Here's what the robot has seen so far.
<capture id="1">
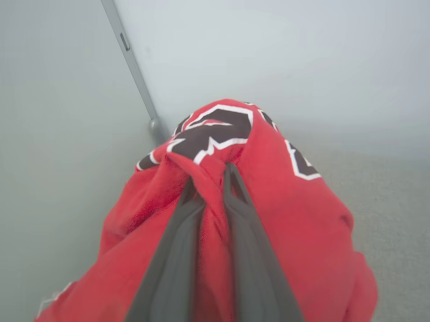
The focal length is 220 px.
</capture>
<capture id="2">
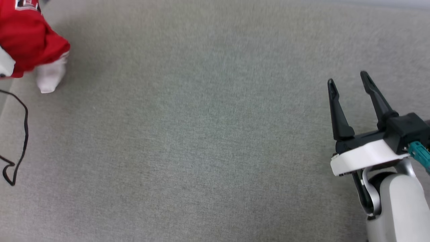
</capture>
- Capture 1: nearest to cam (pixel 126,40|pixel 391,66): pixel 391,66
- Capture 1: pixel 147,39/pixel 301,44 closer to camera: pixel 301,44
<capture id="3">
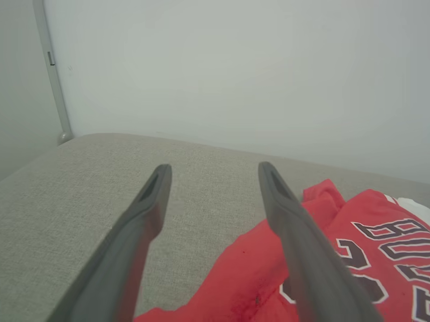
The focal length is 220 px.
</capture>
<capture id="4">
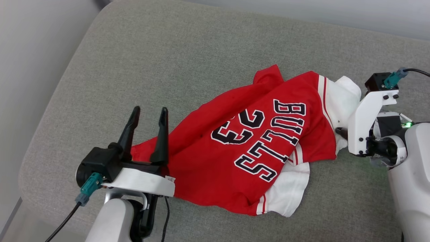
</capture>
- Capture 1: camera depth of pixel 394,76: 13.9 inches
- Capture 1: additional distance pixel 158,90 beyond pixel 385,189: 10.4 inches
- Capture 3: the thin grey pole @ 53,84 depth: 23.1 inches
